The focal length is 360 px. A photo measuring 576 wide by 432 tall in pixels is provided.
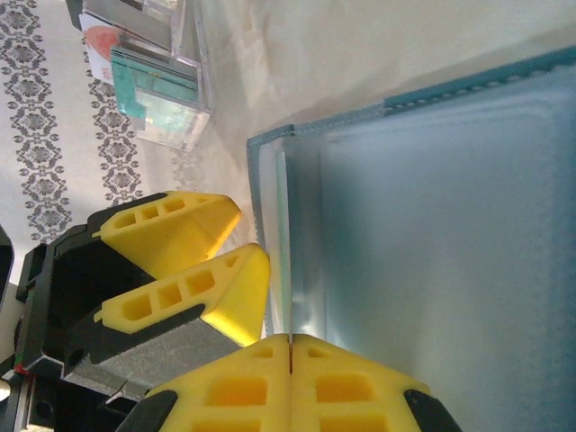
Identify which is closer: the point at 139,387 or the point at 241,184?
the point at 139,387

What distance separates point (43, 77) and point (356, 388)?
797 millimetres

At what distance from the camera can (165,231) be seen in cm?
16.8

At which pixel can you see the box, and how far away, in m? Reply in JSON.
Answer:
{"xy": [148, 81], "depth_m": 0.223}

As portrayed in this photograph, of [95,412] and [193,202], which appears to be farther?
[193,202]

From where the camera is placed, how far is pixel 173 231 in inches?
6.69

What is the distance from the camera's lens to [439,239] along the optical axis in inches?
2.84

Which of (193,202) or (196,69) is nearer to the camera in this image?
(193,202)

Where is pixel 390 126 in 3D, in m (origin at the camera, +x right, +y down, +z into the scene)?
(0.024, -0.022, 0.082)

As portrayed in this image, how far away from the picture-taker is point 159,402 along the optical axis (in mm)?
60

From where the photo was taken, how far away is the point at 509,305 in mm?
60

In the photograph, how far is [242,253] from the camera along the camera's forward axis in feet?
0.458

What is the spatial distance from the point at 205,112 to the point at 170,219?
3.82 inches

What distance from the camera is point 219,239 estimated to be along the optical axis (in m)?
0.182

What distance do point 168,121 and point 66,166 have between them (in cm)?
52.6

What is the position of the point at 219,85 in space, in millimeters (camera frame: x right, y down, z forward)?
(-41, -80, 210)

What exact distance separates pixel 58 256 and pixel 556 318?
0.175m

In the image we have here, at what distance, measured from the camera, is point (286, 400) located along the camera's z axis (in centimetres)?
6.2
